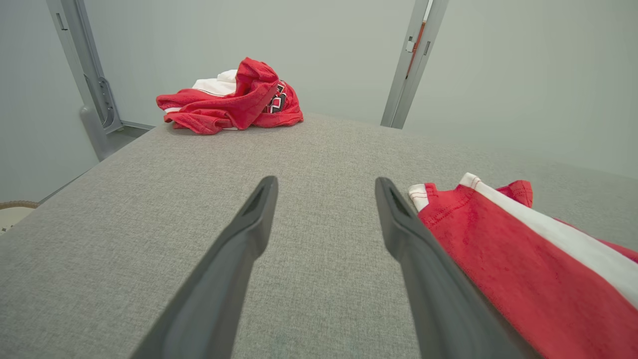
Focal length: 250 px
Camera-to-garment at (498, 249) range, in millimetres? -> 195
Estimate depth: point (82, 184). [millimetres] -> 257
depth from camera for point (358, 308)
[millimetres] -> 180
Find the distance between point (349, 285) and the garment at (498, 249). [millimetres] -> 125
